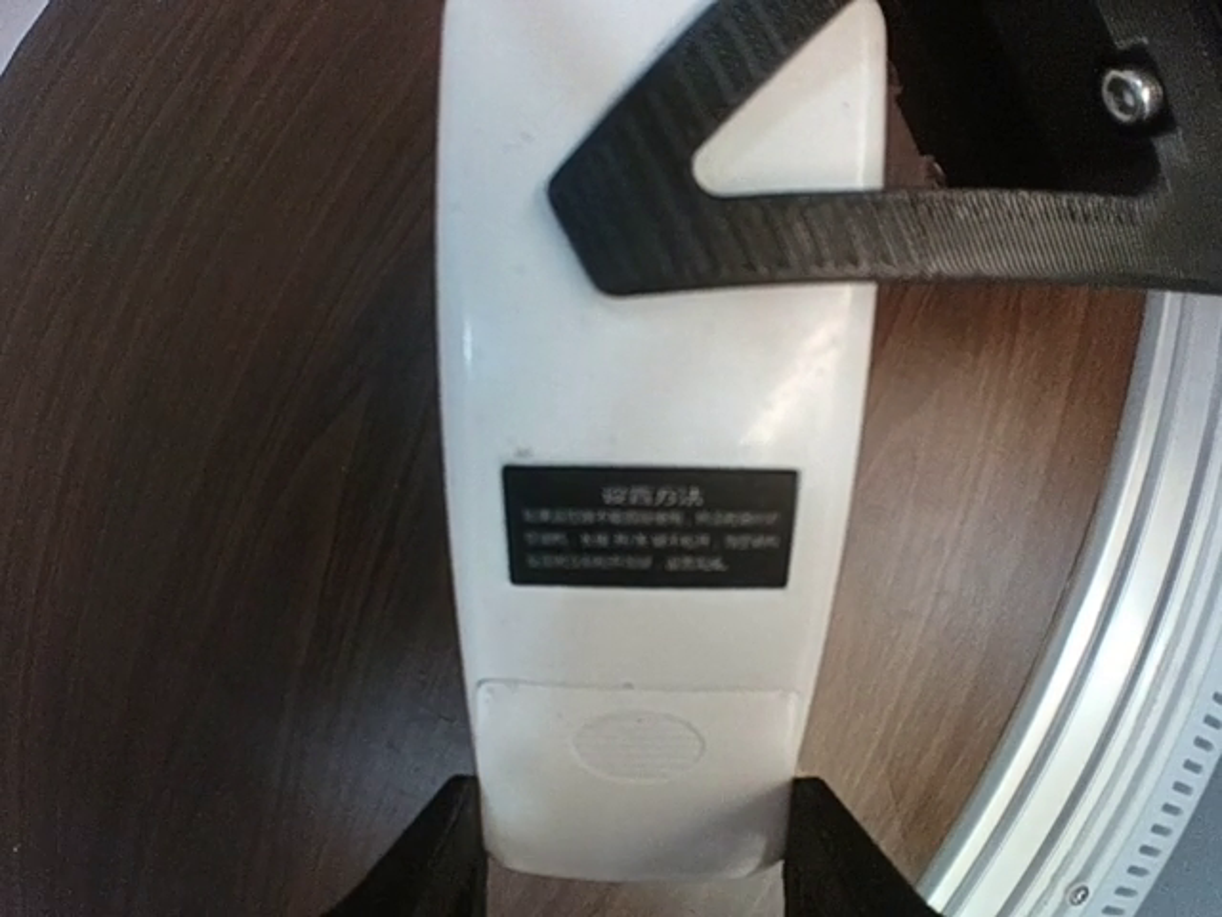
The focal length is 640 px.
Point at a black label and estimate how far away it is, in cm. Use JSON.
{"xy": [587, 526], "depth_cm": 7.9}
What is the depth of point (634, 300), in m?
0.07
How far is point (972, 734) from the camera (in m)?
0.20
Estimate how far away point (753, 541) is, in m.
0.08
